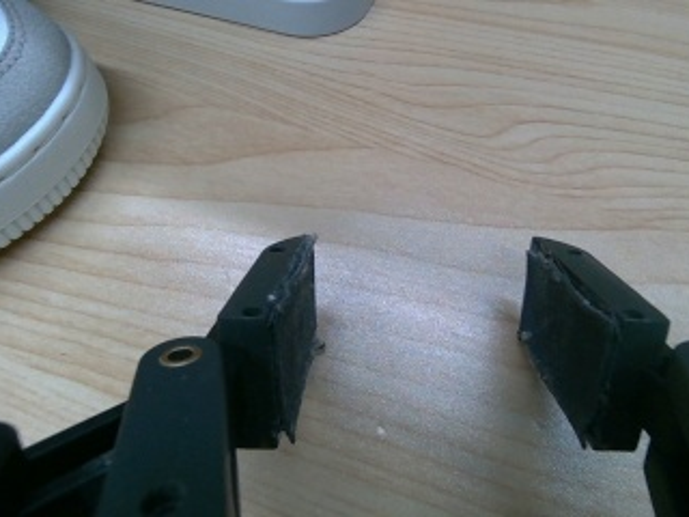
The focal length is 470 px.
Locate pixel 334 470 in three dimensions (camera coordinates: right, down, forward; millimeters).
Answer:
(-2, 43, 94)

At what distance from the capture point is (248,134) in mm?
141

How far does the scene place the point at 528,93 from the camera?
0.470 ft

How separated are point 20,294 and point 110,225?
2.6 cm

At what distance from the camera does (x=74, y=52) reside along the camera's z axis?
0.433ft

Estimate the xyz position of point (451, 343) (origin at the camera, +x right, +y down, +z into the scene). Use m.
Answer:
(0.025, 0.019, 0.105)

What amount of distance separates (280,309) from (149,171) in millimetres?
85

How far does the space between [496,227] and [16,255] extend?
0.403 feet

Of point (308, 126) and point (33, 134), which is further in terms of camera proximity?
point (308, 126)

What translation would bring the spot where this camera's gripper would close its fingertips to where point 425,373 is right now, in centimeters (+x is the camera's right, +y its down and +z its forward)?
(0.0, 1.9, -0.9)

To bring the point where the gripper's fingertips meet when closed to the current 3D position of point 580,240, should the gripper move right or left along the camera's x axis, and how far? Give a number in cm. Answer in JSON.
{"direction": "right", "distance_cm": 4.3}

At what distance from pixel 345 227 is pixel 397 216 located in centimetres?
1.4

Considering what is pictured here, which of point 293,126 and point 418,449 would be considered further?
point 293,126

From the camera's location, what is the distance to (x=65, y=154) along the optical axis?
127 millimetres

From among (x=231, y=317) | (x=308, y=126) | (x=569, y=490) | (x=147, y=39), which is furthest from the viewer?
(x=147, y=39)

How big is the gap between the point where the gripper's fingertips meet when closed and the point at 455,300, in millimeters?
9

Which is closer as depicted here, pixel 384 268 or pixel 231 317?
pixel 231 317

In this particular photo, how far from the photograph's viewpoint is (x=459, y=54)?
0.505 feet

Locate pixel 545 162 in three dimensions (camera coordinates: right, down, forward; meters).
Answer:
(0.058, -0.027, 0.129)

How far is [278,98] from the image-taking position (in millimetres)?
148

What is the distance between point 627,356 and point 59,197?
5.31 inches

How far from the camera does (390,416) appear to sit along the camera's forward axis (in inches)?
3.88

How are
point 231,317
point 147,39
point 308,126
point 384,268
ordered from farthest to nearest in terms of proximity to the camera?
point 147,39
point 308,126
point 384,268
point 231,317

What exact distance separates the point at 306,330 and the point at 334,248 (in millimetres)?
37

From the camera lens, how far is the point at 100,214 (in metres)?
0.129

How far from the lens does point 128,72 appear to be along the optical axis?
157 millimetres

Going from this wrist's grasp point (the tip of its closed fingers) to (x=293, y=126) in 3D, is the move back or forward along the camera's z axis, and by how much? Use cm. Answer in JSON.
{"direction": "forward", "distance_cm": 3.0}
